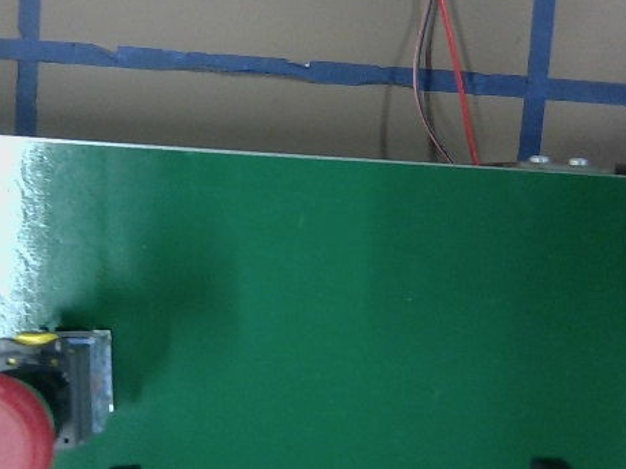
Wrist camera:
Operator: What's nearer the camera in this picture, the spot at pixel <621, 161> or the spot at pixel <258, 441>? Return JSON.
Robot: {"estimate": "spot at pixel <258, 441>"}
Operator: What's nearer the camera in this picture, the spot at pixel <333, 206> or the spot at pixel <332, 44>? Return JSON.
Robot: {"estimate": "spot at pixel <333, 206>"}
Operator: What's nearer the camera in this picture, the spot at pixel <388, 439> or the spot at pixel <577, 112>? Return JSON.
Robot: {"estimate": "spot at pixel <388, 439>"}
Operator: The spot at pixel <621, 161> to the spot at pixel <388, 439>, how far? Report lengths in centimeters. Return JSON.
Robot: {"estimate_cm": 17.2}
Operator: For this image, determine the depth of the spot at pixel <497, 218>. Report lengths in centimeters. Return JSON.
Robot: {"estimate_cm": 23.1}
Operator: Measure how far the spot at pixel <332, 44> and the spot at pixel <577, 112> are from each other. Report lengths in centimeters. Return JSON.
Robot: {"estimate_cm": 11.8}
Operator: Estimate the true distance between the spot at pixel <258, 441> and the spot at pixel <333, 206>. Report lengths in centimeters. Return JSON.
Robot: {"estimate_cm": 9.3}
